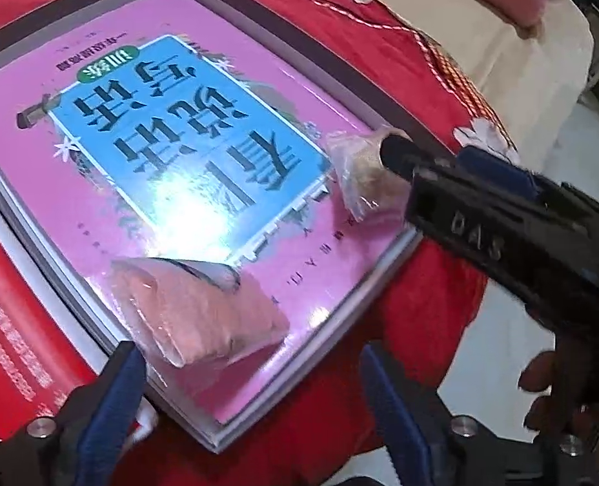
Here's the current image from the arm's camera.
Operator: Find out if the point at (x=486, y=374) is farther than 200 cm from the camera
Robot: No
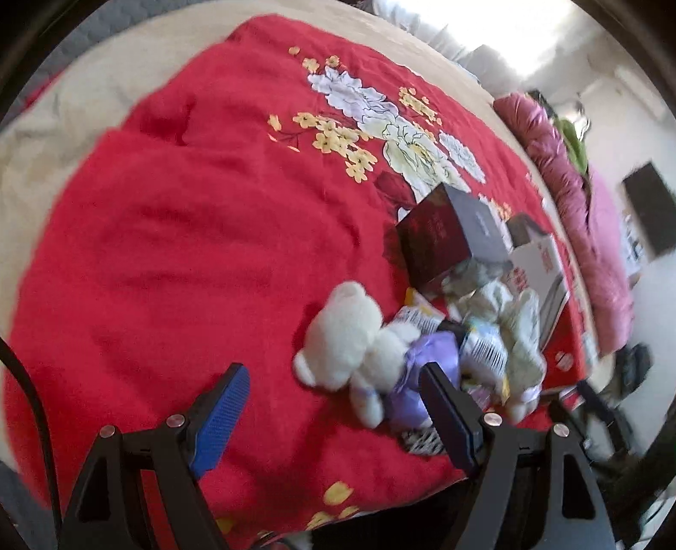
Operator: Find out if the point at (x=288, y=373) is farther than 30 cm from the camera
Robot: No
